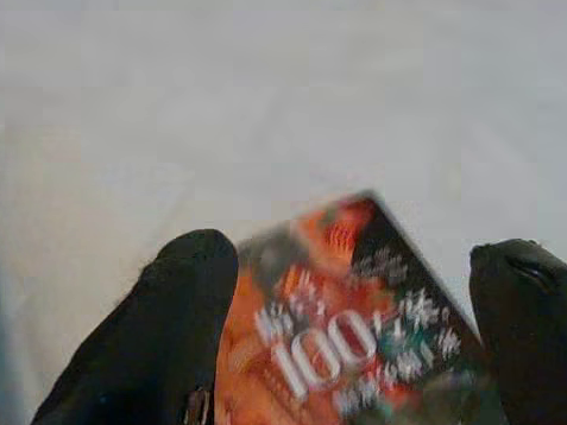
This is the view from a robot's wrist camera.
- I want to know how far the point at (421, 84) is from the camera. Round it.
- 36 cm
- Find the depth of the point at (401, 372). Round it.
- 21 cm
- Quick one: the point at (46, 20) or the point at (64, 381), which is farther out from the camera?
- The point at (46, 20)
